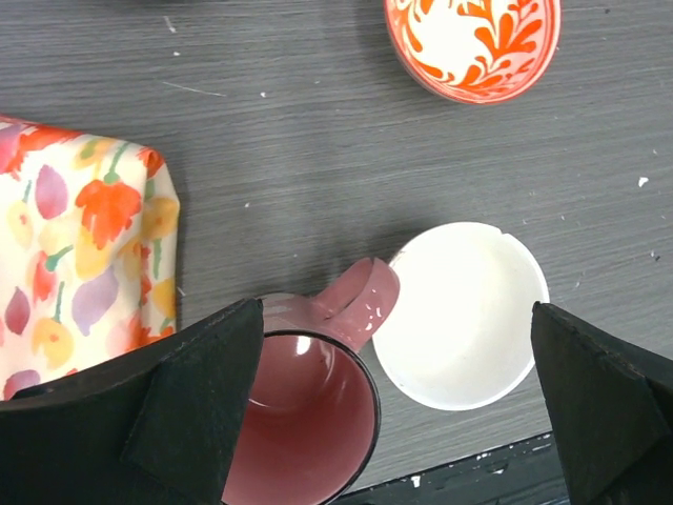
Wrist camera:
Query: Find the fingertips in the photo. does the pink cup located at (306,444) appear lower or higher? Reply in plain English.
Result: In the photo, the pink cup located at (306,444) appears lower than the fingertips.
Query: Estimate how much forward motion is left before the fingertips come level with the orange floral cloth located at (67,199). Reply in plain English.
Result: The orange floral cloth located at (67,199) lies ahead of the gripper tips, along the gripper axis, by 8.5cm.
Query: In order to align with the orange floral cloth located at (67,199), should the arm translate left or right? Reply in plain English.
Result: Compared with the jaws, the orange floral cloth located at (67,199) is off to the left.
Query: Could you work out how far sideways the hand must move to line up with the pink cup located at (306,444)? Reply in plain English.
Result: The left/right gap between the gripper fingers and the pink cup located at (306,444) measures 5.0cm to the left.
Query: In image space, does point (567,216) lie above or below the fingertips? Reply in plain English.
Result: In the frame, point (567,216) is above the fingertips.
